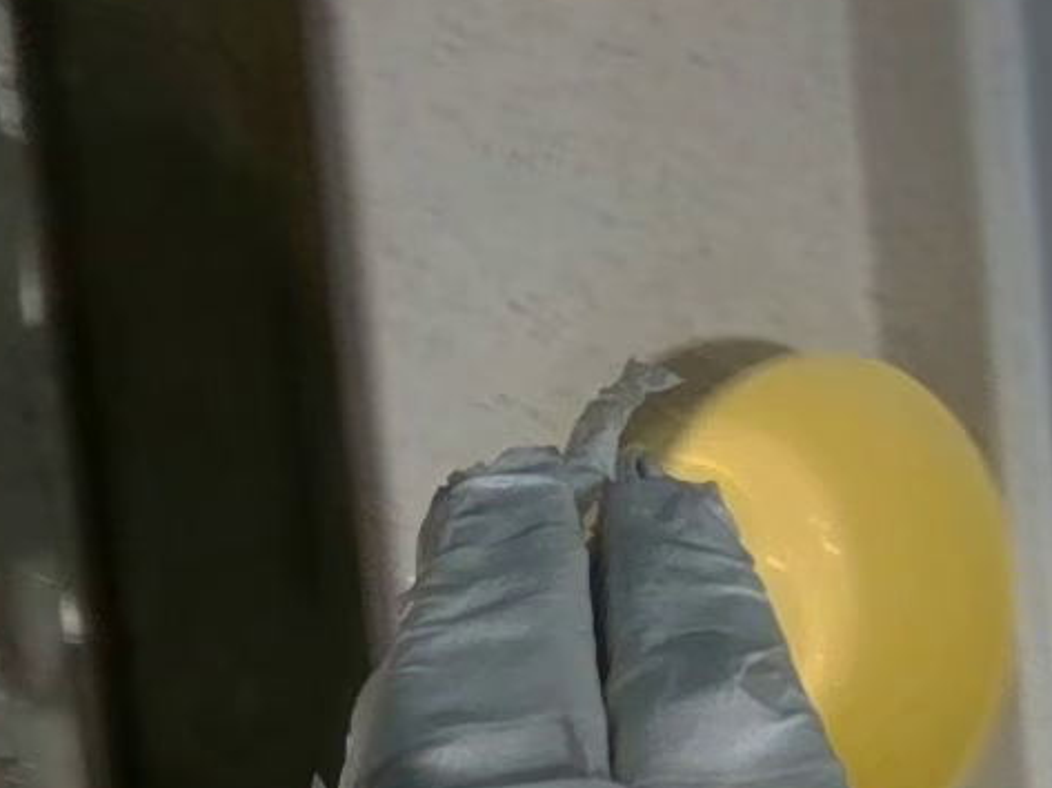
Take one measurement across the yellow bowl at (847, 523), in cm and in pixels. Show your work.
Actual size ≈ 12.0 cm
Edges: (724, 342), (989, 732)
Size in pixels = √((989 - 724)² + (732 - 342)²) = 472 px
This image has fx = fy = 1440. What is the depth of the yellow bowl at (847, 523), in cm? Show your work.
Depth = focal length · actual size / size in pixels = 1440 · 12.0 / 472 = 36.6 cm
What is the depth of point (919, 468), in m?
0.36
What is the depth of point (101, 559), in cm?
49.1
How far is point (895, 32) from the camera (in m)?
0.38
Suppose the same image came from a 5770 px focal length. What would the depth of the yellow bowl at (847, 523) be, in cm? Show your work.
Depth = focal length · actual size / size in pixels = 5770 · 12.0 / 472 = 146.7 cm
